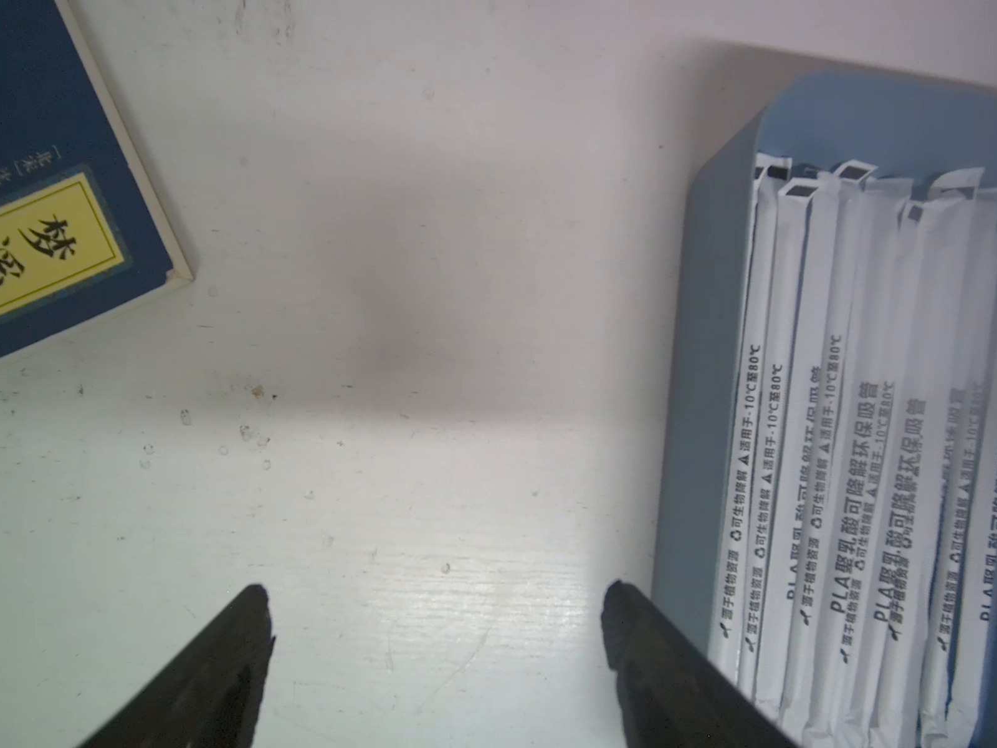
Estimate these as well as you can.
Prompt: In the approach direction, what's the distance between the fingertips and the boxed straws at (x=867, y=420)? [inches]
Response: The boxed straws at (x=867, y=420) is 3.4 inches ahead.

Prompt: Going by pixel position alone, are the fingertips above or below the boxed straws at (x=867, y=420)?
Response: The fingertips appear below the boxed straws at (x=867, y=420) in the picture.

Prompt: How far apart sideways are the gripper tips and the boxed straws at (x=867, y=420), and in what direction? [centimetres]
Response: Just about 17.7 centimetres to the right.

